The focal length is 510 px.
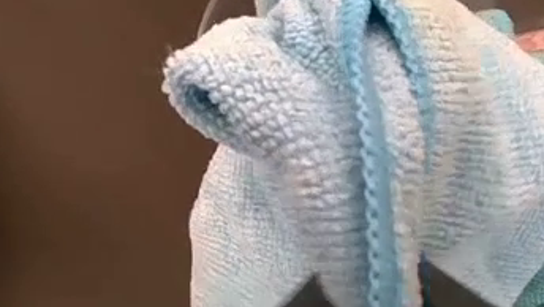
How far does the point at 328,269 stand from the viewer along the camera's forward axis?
83mm

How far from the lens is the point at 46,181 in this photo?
318 millimetres

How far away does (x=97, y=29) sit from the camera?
0.310 m

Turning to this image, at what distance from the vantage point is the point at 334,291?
81 mm

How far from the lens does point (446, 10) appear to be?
0.324 feet

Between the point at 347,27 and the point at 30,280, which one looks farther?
the point at 30,280

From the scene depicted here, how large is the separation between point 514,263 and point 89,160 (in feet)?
0.829

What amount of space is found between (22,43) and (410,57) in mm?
301

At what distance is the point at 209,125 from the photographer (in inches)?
3.60

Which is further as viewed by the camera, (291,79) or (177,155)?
(177,155)

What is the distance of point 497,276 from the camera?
0.114 m

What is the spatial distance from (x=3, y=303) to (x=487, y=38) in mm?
324

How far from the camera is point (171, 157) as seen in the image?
0.288 meters

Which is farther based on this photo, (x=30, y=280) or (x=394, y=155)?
(x=30, y=280)

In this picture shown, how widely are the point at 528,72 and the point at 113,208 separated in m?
0.244

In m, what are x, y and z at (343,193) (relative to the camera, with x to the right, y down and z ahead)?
(0.012, 0.007, 0.083)

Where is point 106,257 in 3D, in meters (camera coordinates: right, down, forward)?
(-0.093, 0.059, 0.300)

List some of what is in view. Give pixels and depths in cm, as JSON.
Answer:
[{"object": "teal towel", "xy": [378, 133], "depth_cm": 8.3}]
